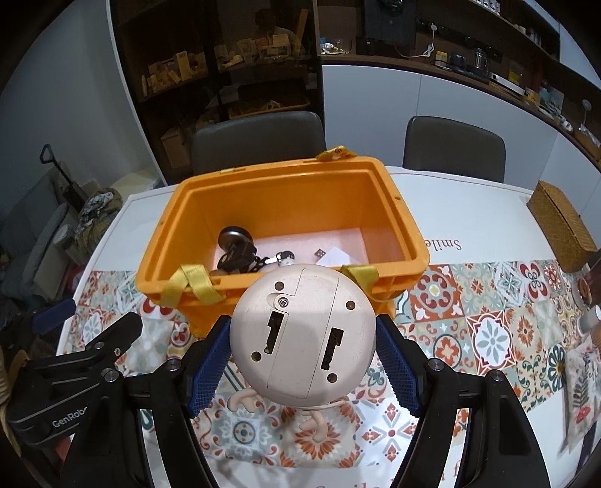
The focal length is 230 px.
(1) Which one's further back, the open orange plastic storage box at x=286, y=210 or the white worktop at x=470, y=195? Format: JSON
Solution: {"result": "white worktop"}
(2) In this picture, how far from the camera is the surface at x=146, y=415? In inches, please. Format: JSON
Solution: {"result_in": 8.9}
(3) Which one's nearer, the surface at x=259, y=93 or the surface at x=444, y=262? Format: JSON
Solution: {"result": "surface at x=444, y=262"}
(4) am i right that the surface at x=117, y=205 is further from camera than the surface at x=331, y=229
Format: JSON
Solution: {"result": true}
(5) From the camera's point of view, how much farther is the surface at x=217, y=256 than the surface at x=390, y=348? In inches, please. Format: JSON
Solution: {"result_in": 11.4}
